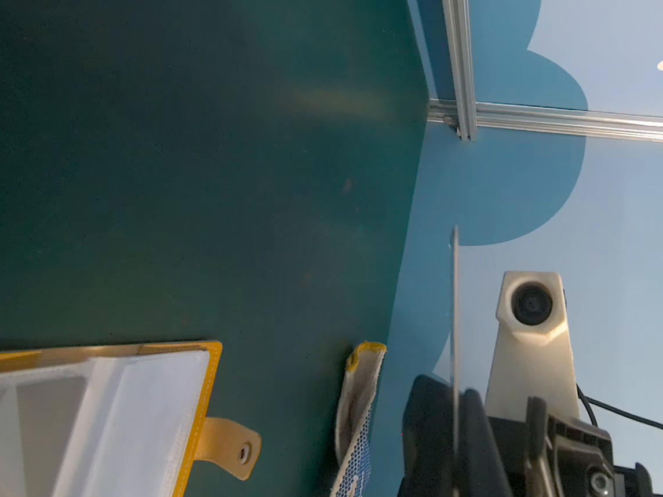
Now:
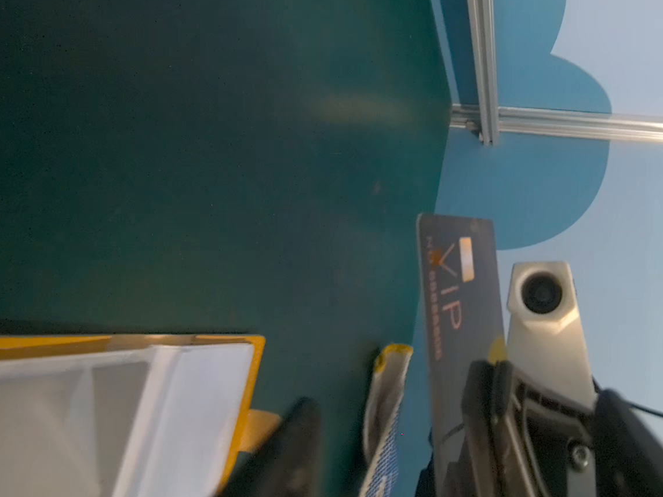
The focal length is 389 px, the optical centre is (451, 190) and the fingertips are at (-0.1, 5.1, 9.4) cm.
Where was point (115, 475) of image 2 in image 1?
[48, 495]
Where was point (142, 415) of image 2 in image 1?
[80, 432]
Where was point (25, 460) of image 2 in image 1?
out of view
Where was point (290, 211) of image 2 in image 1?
[252, 211]
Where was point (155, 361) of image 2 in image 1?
[94, 374]
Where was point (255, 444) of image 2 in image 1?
[213, 452]
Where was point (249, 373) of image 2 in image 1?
[205, 381]
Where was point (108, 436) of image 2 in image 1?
[39, 456]
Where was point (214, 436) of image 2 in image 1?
[165, 448]
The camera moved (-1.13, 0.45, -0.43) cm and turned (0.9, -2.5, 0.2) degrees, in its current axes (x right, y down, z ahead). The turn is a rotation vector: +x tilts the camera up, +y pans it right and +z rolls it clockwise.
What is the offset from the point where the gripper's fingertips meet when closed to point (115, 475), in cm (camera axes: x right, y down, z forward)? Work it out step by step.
Same point in image 1: (48, 495)
Lens distortion: small
Without the rotation = (48, 495) rotated by (-0.9, 2.5, -0.2) degrees = (78, 493)
Shift in x = 78 − 115 = -37 px
Pixels from centre = 78 − 451 = -373 px
Depth = (focal length × move right − pixels from centre × move ahead) ÷ shift = (389 × (-1.13) − (-373) × (-0.43)) ÷ (-37) = (-439.57 − 160.39) ÷ (-37) = -599.96 ÷ (-37) = 16.2 cm
Right of the camera ≈ -14.1 cm
Down from the camera ≈ 11.0 cm
Offset = (right, down, depth) − fingertips = (-14.1, 11.0, 16.2) − (-0.1, 5.1, 9.4) = (-14.0, 5.9, 6.8) cm
Between the fingers? no
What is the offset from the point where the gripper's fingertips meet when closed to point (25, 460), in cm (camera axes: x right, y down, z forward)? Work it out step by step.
Same point in image 1: out of view, so can't triangulate
Depth by eye ≈ 12.9 cm
Right of the camera ≈ -14.3 cm
Down from the camera ≈ 8.3 cm
Offset = (right, down, depth) − fingertips = (-14.3, 8.3, 12.9) − (-0.1, 5.1, 9.4) = (-14.2, 3.2, 3.5) cm
Between the fingers? no
